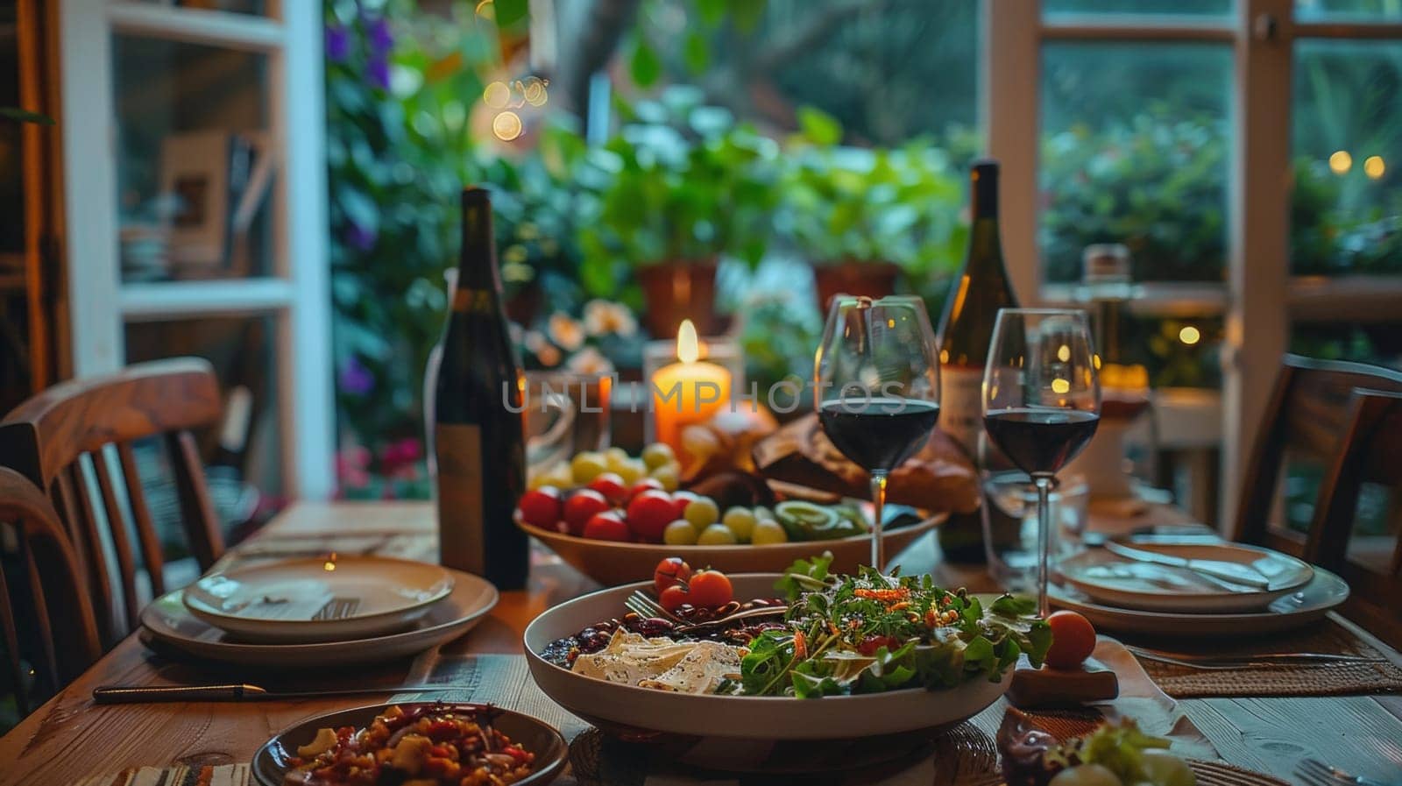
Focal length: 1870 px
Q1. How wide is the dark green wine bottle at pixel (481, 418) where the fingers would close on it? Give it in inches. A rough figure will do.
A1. 3 in.

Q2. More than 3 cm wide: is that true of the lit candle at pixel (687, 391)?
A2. Yes.

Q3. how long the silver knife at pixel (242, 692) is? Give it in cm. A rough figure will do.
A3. 23 cm.

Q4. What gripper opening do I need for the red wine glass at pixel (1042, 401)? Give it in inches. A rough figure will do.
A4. 3 in.

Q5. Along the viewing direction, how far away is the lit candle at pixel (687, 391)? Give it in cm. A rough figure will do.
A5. 168 cm.

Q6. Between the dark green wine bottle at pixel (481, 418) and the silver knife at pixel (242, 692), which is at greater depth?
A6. The dark green wine bottle.

